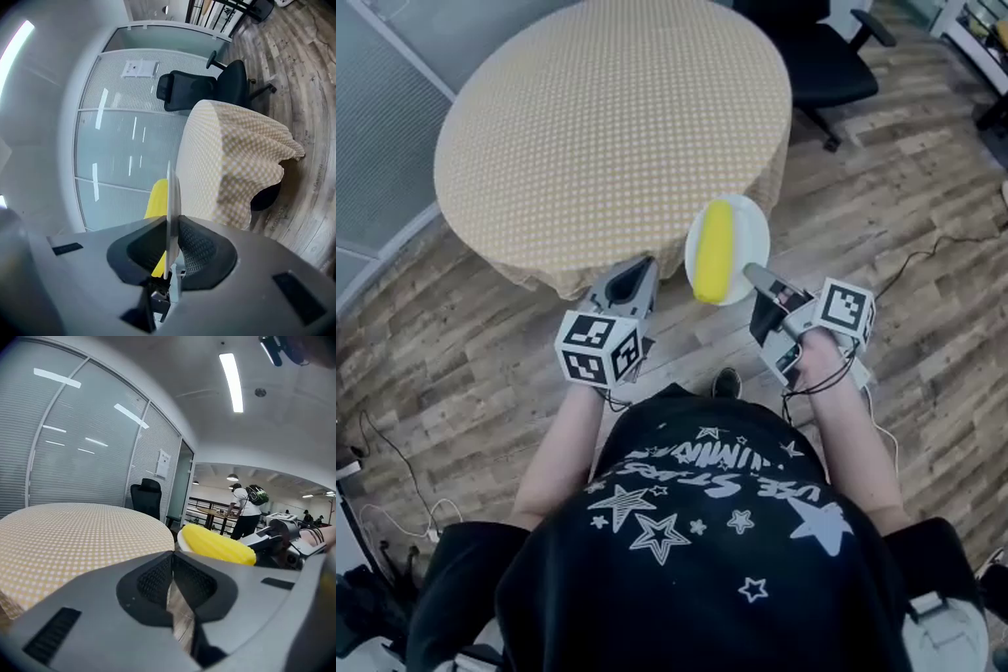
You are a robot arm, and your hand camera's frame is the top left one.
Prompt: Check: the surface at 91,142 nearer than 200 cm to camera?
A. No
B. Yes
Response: B

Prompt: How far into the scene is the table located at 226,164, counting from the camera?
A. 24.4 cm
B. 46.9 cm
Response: A

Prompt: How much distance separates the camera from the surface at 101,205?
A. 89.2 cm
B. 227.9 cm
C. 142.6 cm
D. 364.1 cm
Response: C

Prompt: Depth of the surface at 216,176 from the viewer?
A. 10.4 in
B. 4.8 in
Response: A

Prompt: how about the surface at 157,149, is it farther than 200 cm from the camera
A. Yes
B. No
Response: B

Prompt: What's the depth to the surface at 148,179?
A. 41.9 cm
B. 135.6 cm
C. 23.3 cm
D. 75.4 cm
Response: B

